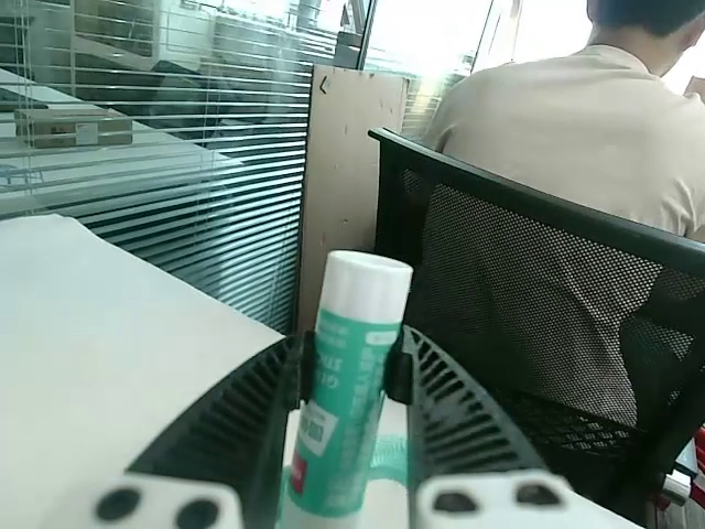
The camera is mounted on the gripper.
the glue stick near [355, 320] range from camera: 13 cm.
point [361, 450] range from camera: 13 cm.
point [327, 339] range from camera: 13 cm.
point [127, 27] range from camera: 77 cm.
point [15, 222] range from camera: 62 cm.
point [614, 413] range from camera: 61 cm.
